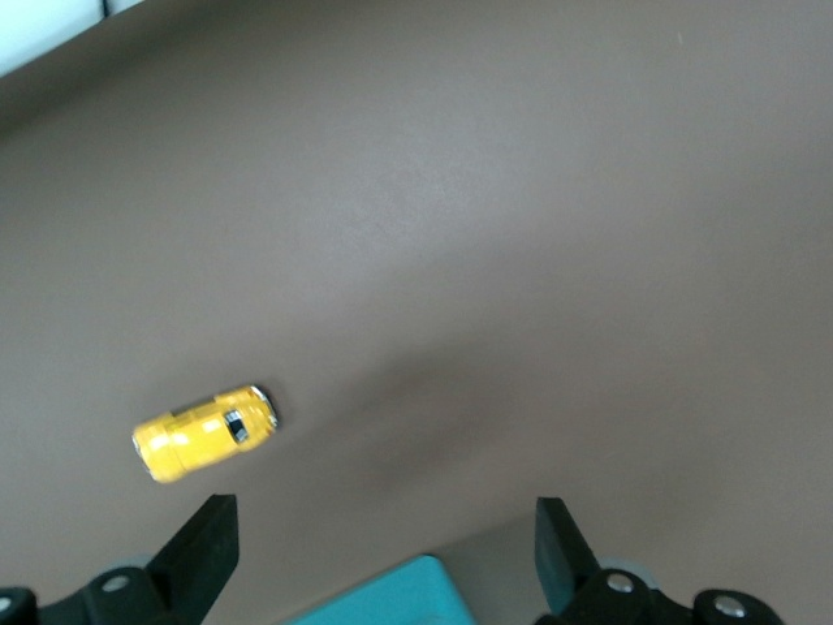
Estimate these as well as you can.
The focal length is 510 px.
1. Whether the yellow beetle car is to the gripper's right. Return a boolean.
false
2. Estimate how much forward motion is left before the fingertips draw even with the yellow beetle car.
21.1 cm more.
